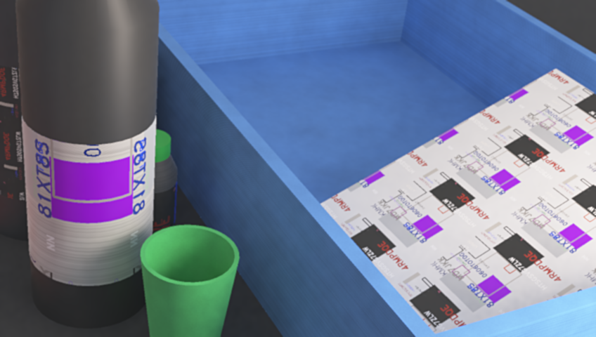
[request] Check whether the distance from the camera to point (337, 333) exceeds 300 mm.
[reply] yes
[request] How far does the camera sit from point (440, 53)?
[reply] roughly 1085 mm
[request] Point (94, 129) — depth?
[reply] roughly 566 mm
